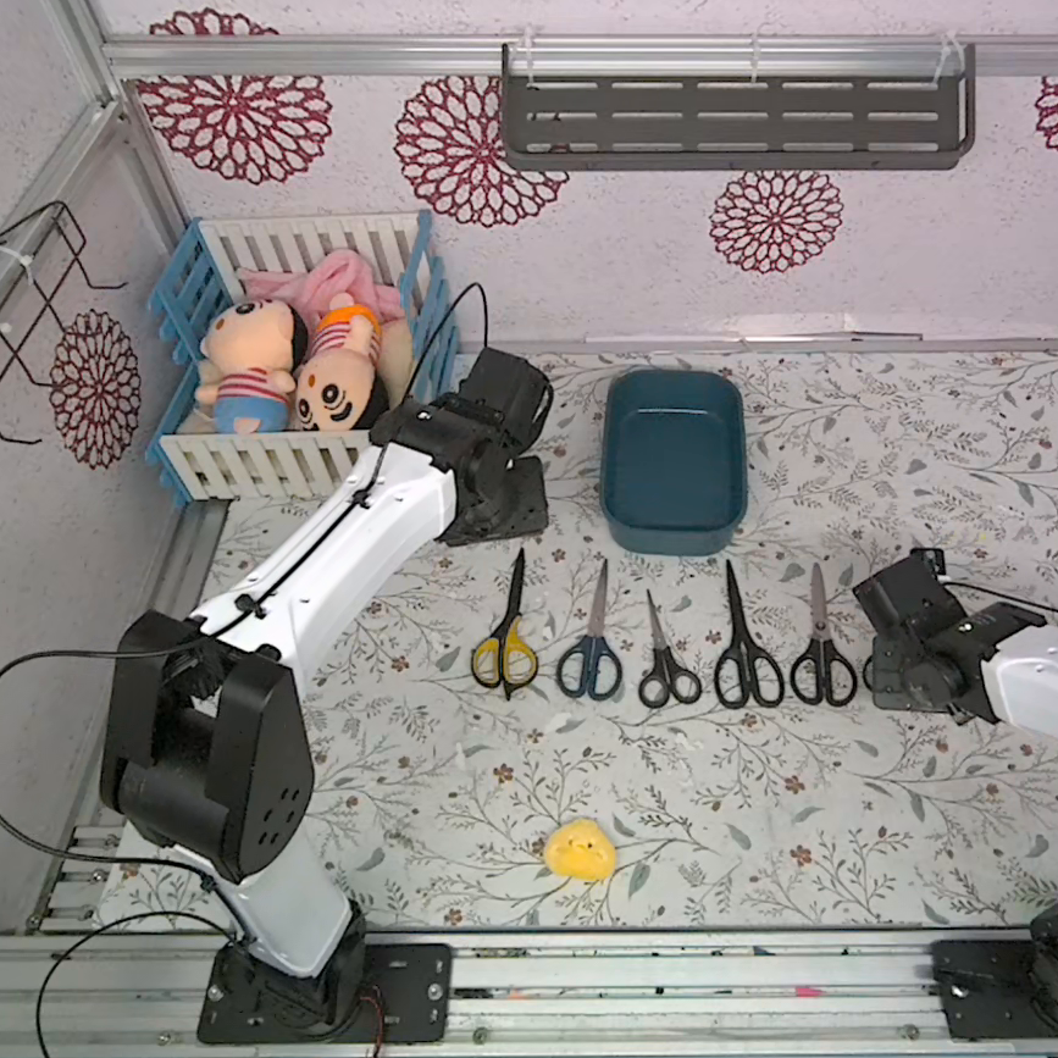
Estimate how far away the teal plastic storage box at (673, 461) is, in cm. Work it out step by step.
True size: about 17.6 cm
Edge pixels: (600, 461), (746, 461)
Apparent size = 746 - 600 = 146 px
Focal length: about 910 px
Depth = focal length * true size / apparent size = 910 * 17.6 / 146 = 109.7 cm
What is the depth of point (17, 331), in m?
0.802
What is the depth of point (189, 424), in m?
1.065
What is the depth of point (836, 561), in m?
1.024
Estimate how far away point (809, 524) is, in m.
1.057
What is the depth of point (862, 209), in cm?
115.4
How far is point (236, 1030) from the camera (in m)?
0.740
